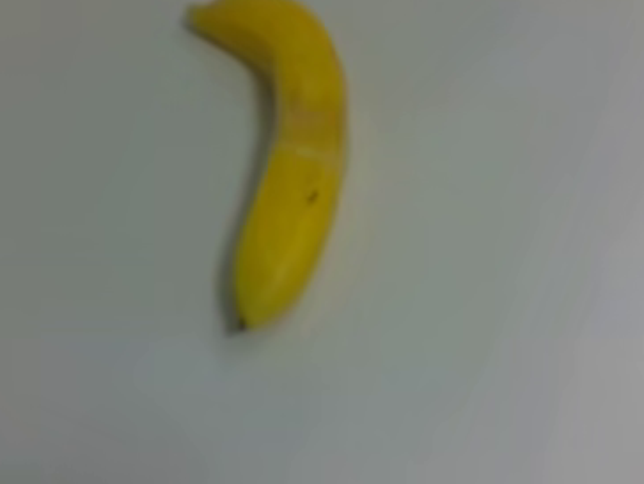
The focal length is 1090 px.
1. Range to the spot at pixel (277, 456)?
399 millimeters.
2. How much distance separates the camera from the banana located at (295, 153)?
446 millimeters.
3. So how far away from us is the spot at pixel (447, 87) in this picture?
495 millimeters.
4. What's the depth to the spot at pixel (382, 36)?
512 millimeters.
